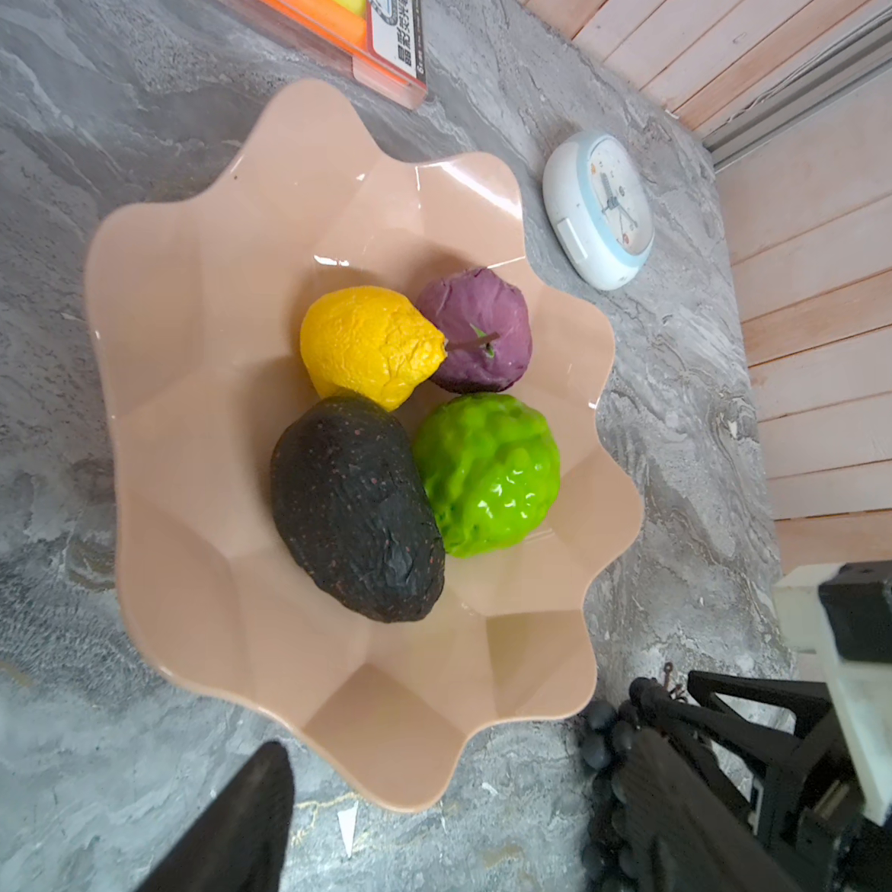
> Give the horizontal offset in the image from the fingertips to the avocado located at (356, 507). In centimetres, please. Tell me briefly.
It comes to 3.4 centimeters to the left.
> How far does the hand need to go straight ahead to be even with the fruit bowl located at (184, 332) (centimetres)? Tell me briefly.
Still 11.2 centimeters.
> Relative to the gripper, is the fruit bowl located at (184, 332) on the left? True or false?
true
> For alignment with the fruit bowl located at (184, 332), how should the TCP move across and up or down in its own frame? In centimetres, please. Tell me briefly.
It's 8.9 centimeters to the left and 5.0 centimeters up.
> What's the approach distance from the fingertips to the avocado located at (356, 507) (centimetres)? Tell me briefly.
Approx. 9.5 centimeters.
